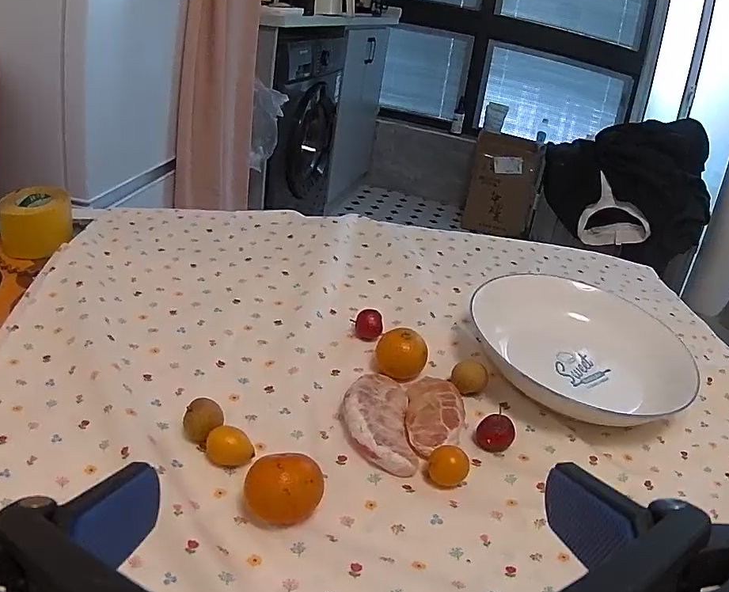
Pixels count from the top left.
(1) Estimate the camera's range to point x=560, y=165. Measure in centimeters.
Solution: 136.6 centimeters
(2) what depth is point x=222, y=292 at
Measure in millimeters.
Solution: 513 millimeters
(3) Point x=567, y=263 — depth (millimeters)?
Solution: 700 millimeters
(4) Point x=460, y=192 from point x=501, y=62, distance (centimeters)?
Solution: 72.1 centimeters
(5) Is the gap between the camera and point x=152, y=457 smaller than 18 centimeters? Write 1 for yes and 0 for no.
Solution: 0
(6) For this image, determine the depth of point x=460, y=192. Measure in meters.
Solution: 2.967 meters
